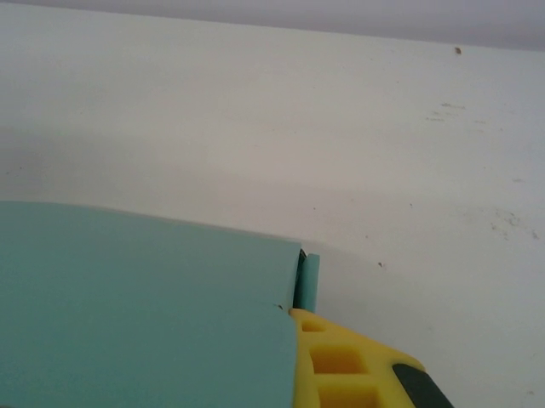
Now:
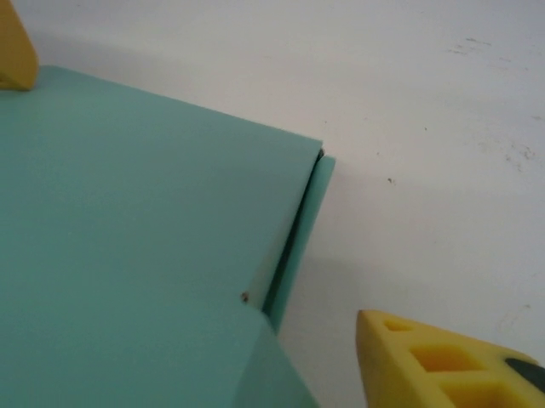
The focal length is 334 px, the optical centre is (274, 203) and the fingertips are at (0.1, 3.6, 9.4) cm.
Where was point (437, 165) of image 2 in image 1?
[425, 242]
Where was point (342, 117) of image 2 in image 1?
[330, 201]
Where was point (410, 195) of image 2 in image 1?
[401, 278]
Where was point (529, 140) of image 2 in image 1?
[512, 205]
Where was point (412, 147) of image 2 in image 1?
[399, 226]
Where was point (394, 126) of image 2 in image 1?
[380, 205]
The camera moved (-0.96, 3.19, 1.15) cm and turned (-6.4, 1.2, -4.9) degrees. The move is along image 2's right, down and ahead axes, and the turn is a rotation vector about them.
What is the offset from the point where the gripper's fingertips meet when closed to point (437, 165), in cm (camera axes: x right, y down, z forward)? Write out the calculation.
Match in image 1: (425, 242)
Lens distortion: small
Corrected for the turn = (425, 242) rotated by (6.4, -1.2, 4.9) degrees = (413, 217)
Disparity in y = 217 - 165 = 52 px
Pixels from centre = 217 - 203 = 14 px
Depth = (focal length × move down - pixels from centre × move ahead) / disparity = (334 × 3.19 - 14 × 1.15) / 52 = (1065.46 - 16.1) / 52 = 1049.36 / 52 = 20.2 cm
Right of the camera = (x - centre x) × depth / focal length = (437 - 274) × 20.2 / 334 = 9.9 cm
Down from the camera = (y - centre y) × depth / focal length = (165 - 203) × 20.2 / 334 = -2.3 cm
From the fingertips = (right, down, depth) - fingertips = (9.9, -2.3, 20.2) - (0.1, 3.6, 9.4) = (9.8, -5.9, 10.8) cm
Is that point where the fingertips would close? no
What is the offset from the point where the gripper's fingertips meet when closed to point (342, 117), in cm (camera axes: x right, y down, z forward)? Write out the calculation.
Match in image 1: (330, 201)
Lens distortion: small
Corrected for the turn = (330, 201) rotated by (6.4, -1.2, 4.9) degrees = (325, 168)
Disparity in y = 168 - 117 = 51 px
Pixels from centre = 168 - 203 = -35 px
Depth = (focal length × move down - pixels from centre × move ahead) / disparity = (334 × 3.19 - (-35) × 1.15) / 51 = (1065.46 - (-40.25)) / 51 = 1105.71 / 51 = 21.7 cm
Right of the camera = (x - centre x) × depth / focal length = (342 - 274) × 21.7 / 334 = 4.4 cm
Down from the camera = (y - centre y) × depth / focal length = (117 - 203) × 21.7 / 334 = -5.6 cm
From the fingertips = (right, down, depth) - fingertips = (4.4, -5.6, 21.7) - (0.1, 3.6, 9.4) = (4.3, -9.2, 12.3) cm
Is that point where the fingertips would close? no
